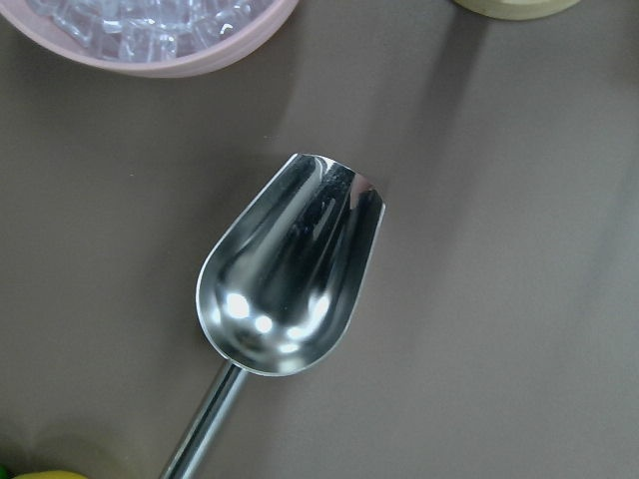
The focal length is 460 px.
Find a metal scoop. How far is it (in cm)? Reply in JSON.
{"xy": [281, 278], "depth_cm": 30.0}
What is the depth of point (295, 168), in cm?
30.3
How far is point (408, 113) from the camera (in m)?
0.320
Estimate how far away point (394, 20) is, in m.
0.319
